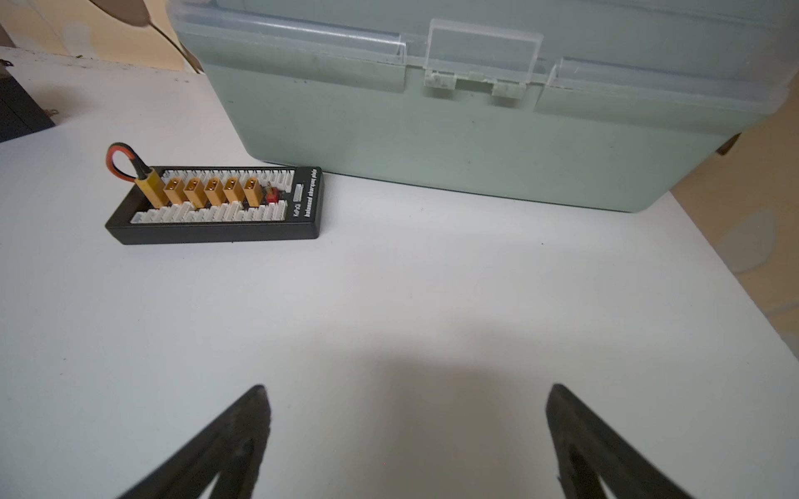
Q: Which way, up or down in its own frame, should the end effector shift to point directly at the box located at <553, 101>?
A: up
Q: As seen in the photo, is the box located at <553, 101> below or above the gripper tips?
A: above
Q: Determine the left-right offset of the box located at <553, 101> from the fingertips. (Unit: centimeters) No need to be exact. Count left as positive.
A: -9
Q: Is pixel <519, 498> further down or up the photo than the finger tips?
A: down
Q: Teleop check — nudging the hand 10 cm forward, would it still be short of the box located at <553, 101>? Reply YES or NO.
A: YES
